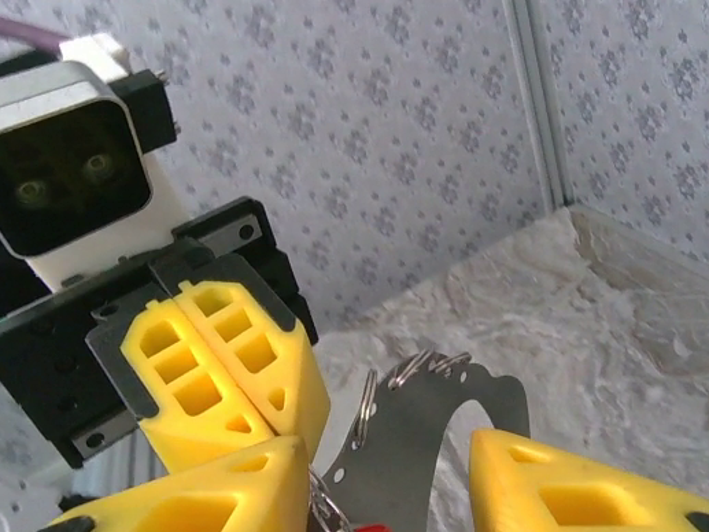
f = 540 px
[request] How far away from the viewer does the point at (125,67) sit? No need to be exact.
[reply] approx. 0.16m
[request] Tell me how far into the scene the point at (4,187) sits, measured from the camera. No need to be exact.
[reply] approx. 0.14m
[request] is the point at (261,180) nearer to camera compared to the point at (15,291)
[reply] no
[request] Could you check if the point at (353,236) is closer to the camera than 0.51m?
[reply] no
[request] Q: distance between the point at (353,236) and the point at (129,224)? No need to be exact.
[reply] approx. 0.65m
[request] Depth estimate for the point at (704,74), please. No need to be exact.
[reply] approx. 0.54m
